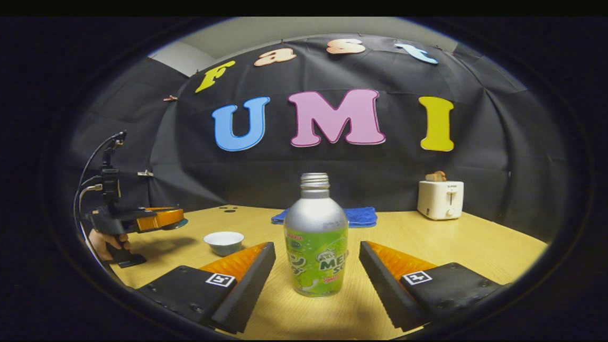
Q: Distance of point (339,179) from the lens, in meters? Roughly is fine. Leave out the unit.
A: 0.62
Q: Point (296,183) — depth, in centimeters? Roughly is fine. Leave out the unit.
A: 67
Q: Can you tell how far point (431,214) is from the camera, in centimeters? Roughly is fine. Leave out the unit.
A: 39
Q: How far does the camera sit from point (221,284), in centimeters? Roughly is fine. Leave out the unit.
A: 6
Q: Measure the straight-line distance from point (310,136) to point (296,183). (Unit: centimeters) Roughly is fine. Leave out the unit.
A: 22
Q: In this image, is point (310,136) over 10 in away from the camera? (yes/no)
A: Yes
